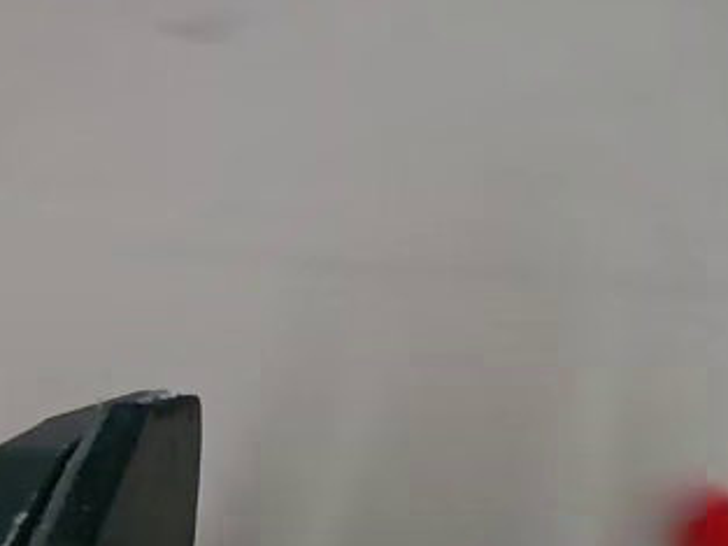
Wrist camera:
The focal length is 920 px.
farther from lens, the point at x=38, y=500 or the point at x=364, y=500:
The point at x=364, y=500.
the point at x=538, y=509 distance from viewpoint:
20 cm.
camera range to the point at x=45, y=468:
7 cm.
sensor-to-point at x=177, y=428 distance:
9 cm.
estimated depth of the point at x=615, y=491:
20 cm.
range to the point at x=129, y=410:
8 cm.
